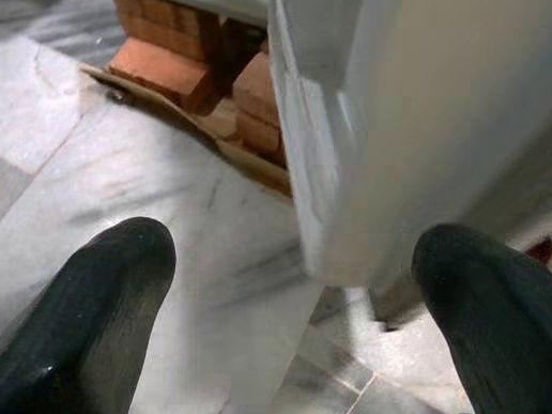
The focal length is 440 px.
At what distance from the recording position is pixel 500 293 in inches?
2.76

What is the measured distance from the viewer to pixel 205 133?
0.841m

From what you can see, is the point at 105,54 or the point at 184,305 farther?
the point at 105,54

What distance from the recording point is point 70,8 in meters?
1.039

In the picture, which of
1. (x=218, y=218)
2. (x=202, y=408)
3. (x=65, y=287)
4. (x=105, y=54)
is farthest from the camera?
(x=105, y=54)

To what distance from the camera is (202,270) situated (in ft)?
2.539

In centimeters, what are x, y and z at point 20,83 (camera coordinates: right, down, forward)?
(-55.8, -26.9, 94.7)

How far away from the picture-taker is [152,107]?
2.981 feet

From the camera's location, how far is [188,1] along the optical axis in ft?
2.461

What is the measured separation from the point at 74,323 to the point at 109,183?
842 millimetres

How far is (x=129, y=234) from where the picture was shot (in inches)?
3.35

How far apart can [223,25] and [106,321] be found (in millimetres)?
872

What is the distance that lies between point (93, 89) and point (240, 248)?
48.9 cm

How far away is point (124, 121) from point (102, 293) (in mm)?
906

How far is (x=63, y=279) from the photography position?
68 millimetres

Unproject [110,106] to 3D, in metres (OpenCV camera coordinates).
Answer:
(-0.349, -0.212, 0.920)

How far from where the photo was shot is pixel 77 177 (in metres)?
0.853

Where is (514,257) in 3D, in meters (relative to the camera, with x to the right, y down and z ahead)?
(0.042, 0.009, 0.077)

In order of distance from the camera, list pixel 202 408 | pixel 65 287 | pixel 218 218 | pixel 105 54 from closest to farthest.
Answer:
pixel 65 287 → pixel 202 408 → pixel 218 218 → pixel 105 54

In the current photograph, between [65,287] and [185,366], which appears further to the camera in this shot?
[185,366]

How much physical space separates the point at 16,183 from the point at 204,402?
0.562 meters

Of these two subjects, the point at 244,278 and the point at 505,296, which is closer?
the point at 505,296

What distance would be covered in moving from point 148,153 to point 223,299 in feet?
1.103
